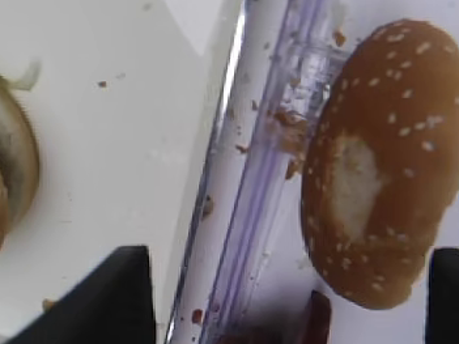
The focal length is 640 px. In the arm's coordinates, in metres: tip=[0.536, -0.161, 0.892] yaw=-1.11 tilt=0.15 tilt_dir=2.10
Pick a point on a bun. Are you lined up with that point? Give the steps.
Bun: at (390, 153)
Going straight down, the gripper lands at: (324, 151)
Gap right in the picture ≈ 0.018 m
Gap up in the picture ≈ 0.009 m
Picture right, in the arm's axes = (cos(yaw), sin(yaw)) = (cos(-1.11), sin(-1.11)) = (0.445, -0.896)
Picture up, in the arm's axes = (-sin(yaw), cos(yaw)) = (0.896, 0.445)
Move = gap right × picture right + gap up × picture up = 0.018 × (0.445, -0.896) + 0.009 × (0.896, 0.445) = (0.016, -0.012) m
Goal = tip + move = (0.536, -0.161) + (0.016, -0.012) = (0.552, -0.173) m
Distance to move = √(0.016² + (-0.012)²) = 0.02000 m
Lined up (within 0.02 m)? 0.02000 ≥ 0.02, so no
